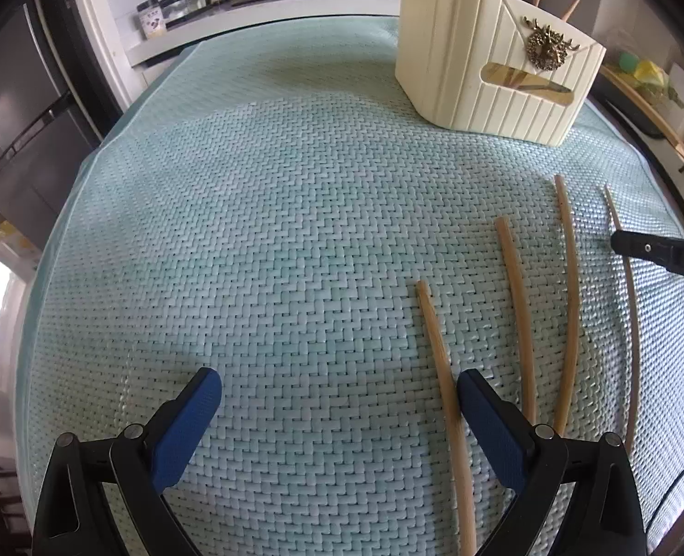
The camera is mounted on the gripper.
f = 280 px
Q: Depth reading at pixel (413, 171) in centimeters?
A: Looks like 16.9 cm.
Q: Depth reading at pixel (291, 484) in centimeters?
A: Looks like 9.2 cm.
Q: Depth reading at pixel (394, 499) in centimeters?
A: Looks like 8.8 cm.
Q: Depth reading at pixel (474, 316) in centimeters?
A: Looks like 12.4 cm.
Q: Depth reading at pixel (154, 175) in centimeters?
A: Looks like 18.2 cm.
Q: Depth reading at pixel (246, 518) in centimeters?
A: Looks like 8.4 cm.
